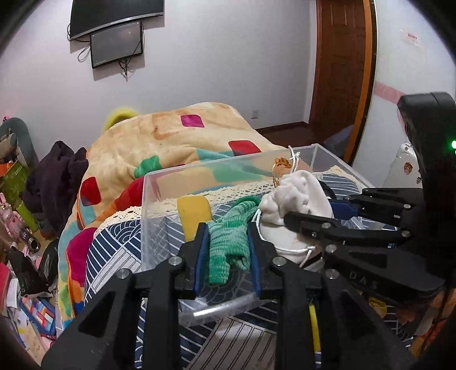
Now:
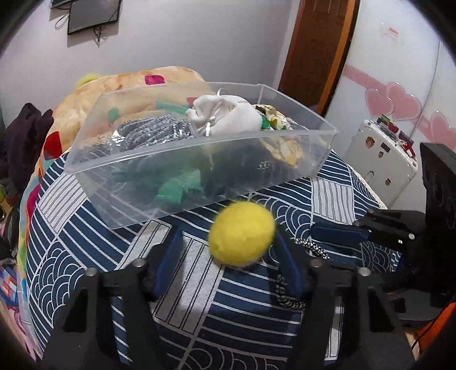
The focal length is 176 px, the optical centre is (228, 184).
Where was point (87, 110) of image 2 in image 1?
[123, 154]
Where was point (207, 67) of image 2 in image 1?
[240, 96]
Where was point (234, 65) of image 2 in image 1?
[265, 91]
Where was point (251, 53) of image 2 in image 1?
[280, 78]
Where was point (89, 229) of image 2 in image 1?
hidden
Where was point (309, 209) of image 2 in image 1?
hidden
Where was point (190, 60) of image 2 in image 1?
[222, 90]
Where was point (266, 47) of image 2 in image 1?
[294, 69]
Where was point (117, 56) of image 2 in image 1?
[147, 89]
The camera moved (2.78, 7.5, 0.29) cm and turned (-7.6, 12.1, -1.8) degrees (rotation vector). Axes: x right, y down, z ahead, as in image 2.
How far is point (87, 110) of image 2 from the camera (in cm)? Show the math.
Match in image 1: (123, 154)
Lens distortion: too large to triangulate
Depth ~ 39.7 cm
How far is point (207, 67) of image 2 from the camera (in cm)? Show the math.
Match in image 1: (240, 96)
Lens distortion: too large to triangulate
Depth ~ 139.1 cm
